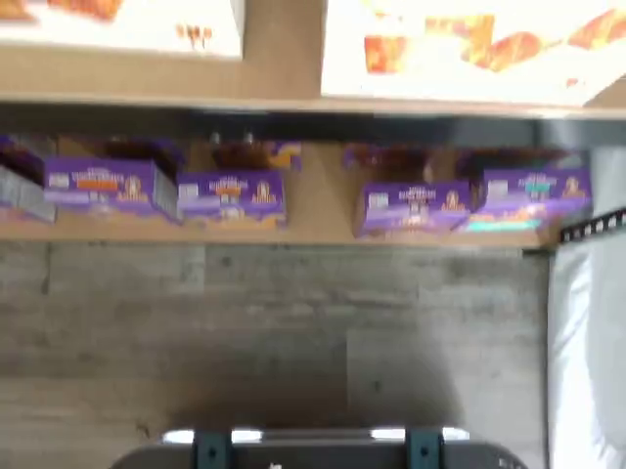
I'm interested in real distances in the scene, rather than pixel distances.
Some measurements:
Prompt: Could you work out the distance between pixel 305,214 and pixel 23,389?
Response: 22 inches

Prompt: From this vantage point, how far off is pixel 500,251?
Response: 41 inches

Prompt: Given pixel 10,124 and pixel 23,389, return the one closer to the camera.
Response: pixel 10,124

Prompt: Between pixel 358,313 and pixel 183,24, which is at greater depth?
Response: pixel 358,313

